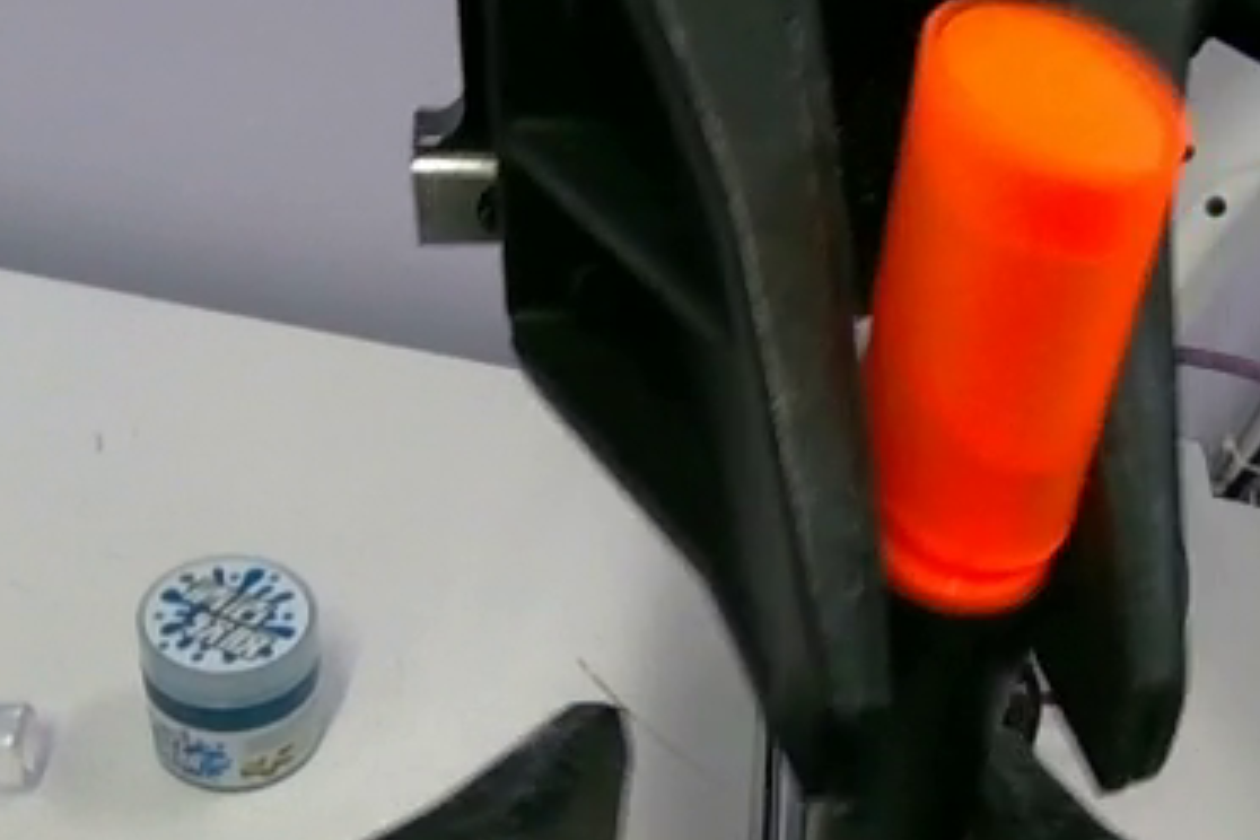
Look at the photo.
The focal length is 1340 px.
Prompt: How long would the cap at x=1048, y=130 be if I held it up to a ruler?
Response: ~42 mm

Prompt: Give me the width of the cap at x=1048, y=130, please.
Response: ~17 mm

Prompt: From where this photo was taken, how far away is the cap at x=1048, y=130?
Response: ~78 mm

